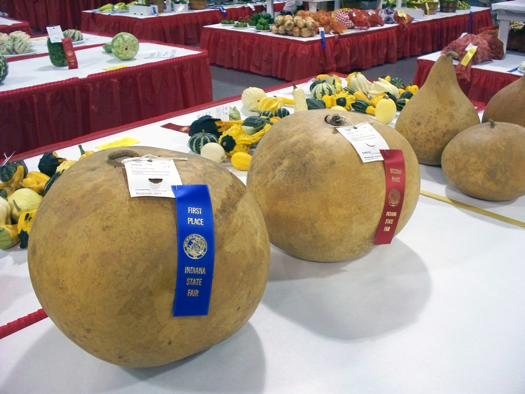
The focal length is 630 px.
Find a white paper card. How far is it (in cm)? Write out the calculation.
Position in the image: (153, 173)
Edges: (127, 176), (181, 180)
Size in pixels = sqrt((181 - 127)^2 + (180 - 176)^2) = 54 px
Real size: about 8.4 cm
Depth = focal length * real size / size in pixels = 630 * 8.4 / 54 = 98.0 cm
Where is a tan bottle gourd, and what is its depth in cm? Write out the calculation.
Position in the image: (436, 113)
Edges: (419, 162), (456, 54)
Size in pixels = sqrt((456 - 419)^2 + (162 - 54)^2) = 114 px
Real size: about 30.8 cm
Depth = focal length * real size / size in pixels = 630 * 30.8 / 114 = 170.2 cm
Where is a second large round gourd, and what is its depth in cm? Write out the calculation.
Position in the image: (324, 186)
Edges: (251, 163), (410, 215)
Size in pixels = sqrt((410 - 251)^2 + (215 - 163)^2) = 167 px
Real size: about 32.6 cm
Depth = focal length * real size / size in pixels = 630 * 32.6 / 167 = 123.0 cm
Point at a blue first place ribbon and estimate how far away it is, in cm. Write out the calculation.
Position in the image: (194, 250)
Edges: (193, 315), (194, 185)
Size in pixels = sqrt((194 - 193)^2 + (315 - 185)^2) = 130 px
Real size: about 19.6 cm
Depth = focal length * real size / size in pixels = 630 * 19.6 / 130 = 95.0 cm
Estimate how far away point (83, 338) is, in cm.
96.3
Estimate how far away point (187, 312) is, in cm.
95.1
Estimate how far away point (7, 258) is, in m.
1.387
